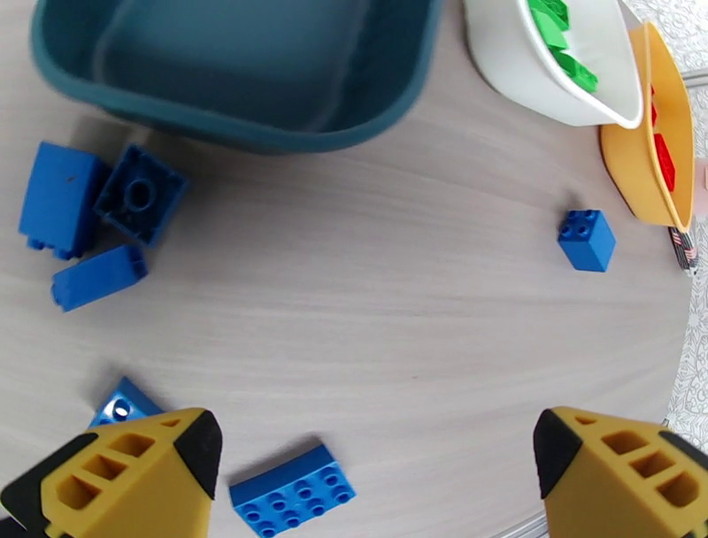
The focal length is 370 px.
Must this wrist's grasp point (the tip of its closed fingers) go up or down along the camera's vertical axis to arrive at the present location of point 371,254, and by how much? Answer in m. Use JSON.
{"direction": "up", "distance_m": 0.052}

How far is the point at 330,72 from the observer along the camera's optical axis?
0.17 metres

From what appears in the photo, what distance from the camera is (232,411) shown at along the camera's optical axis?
0.17 metres

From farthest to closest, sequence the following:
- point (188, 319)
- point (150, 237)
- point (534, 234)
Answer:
point (534, 234), point (188, 319), point (150, 237)

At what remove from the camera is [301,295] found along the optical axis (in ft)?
0.59

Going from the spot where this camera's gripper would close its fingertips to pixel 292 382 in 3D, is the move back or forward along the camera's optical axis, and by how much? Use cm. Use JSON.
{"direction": "forward", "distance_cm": 8.8}

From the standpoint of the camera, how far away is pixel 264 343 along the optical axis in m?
0.17

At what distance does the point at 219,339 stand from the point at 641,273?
44.9 centimetres

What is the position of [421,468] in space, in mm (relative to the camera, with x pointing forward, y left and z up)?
(217, -38, -137)

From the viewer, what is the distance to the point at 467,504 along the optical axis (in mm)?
242

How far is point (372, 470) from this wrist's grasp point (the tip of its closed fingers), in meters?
0.14

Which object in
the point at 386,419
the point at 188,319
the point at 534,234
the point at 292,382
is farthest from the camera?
the point at 534,234

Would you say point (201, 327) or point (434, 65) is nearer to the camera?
point (201, 327)

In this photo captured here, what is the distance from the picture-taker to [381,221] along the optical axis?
19.6 cm

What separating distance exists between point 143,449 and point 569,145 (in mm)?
339

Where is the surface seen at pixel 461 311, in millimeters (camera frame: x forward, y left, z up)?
(223, -60, -30)

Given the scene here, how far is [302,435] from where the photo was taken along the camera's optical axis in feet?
0.59

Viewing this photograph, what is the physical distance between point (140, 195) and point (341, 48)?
12.8 centimetres

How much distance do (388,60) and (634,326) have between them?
0.41 m

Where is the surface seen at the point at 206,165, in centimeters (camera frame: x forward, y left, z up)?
(15.6, 7.2, 4.4)

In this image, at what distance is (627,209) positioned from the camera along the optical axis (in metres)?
0.33

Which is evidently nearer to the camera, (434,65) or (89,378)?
(89,378)

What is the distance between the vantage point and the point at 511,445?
257 mm

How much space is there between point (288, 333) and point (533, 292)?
178 millimetres

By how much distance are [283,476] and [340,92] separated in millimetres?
200

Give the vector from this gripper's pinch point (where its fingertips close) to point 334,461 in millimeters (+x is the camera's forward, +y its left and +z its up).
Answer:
(80, 17, -53)

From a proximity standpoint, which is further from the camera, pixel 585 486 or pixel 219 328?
pixel 219 328
